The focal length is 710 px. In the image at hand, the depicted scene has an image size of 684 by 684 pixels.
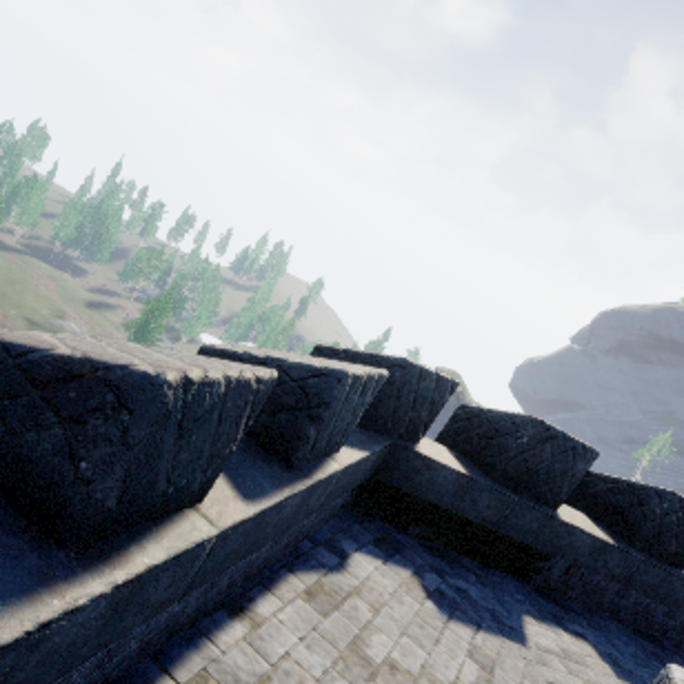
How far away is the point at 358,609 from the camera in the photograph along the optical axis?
667cm

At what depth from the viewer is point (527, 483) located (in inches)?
409

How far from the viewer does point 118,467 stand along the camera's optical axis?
2913 millimetres

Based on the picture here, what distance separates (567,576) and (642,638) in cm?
181

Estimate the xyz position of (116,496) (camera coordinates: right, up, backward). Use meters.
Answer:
(-1.02, -0.70, -3.06)

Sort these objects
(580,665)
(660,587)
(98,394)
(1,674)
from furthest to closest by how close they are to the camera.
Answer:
1. (660,587)
2. (580,665)
3. (98,394)
4. (1,674)

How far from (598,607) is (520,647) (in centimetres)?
374

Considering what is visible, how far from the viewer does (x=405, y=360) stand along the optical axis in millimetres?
8361

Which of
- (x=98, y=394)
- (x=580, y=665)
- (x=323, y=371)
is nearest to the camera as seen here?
(x=98, y=394)

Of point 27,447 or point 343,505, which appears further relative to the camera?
point 343,505

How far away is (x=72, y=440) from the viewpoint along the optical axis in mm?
2925

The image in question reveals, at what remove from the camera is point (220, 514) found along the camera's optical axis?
4.20 metres

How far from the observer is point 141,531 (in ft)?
11.4

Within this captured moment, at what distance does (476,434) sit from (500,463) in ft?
2.26

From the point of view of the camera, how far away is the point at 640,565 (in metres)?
11.4

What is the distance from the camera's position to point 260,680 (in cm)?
482

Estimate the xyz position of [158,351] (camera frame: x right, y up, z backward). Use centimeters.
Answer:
(-105, -7, -392)

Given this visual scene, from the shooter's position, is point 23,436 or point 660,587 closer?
point 23,436

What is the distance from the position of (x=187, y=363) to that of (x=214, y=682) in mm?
2334

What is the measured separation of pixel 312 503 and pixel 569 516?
6104 millimetres

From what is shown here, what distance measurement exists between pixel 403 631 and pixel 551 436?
4.31 meters

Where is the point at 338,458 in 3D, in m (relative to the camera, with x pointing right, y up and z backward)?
(-0.07, -1.11, -6.76)

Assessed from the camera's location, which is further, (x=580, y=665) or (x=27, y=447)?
(x=580, y=665)
